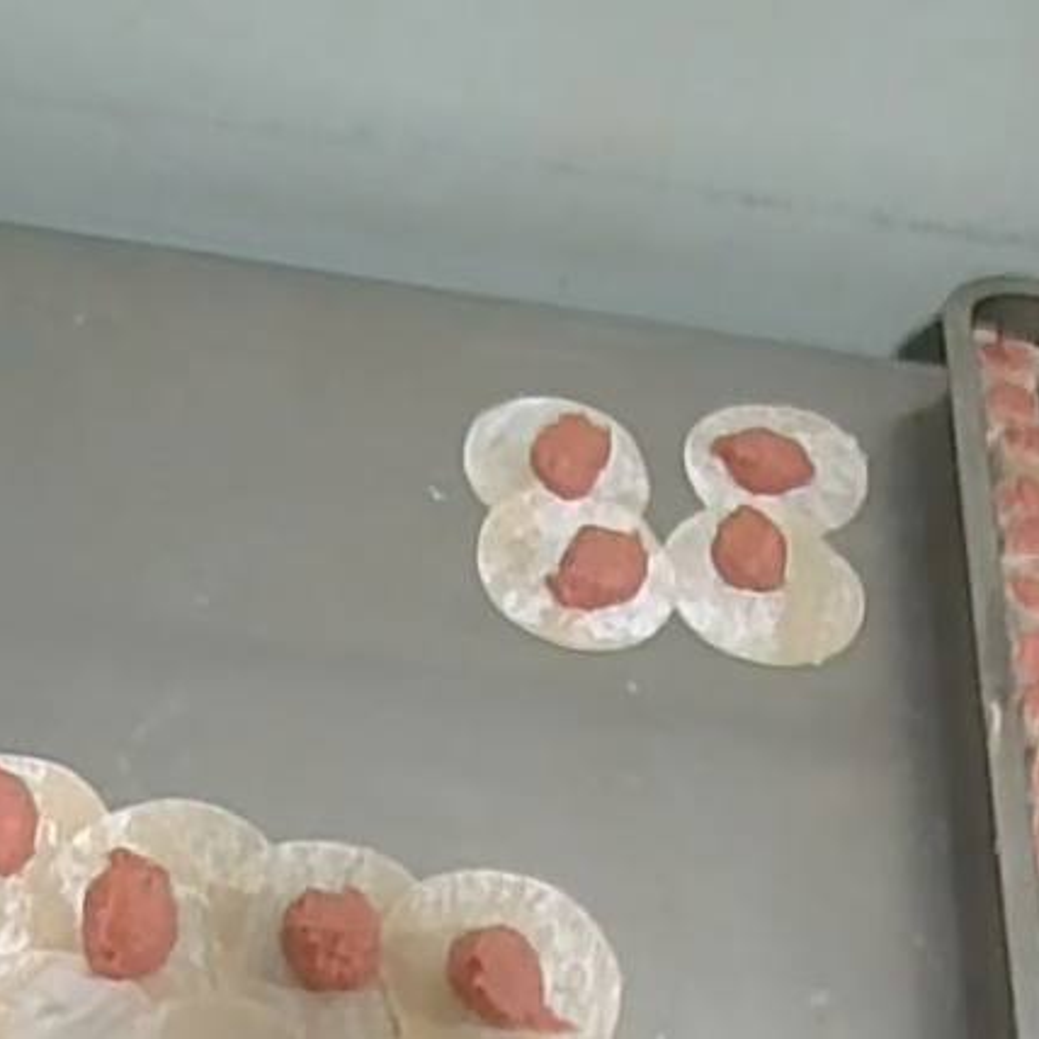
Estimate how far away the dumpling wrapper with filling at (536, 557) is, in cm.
66.5
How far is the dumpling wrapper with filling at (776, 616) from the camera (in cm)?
67.0
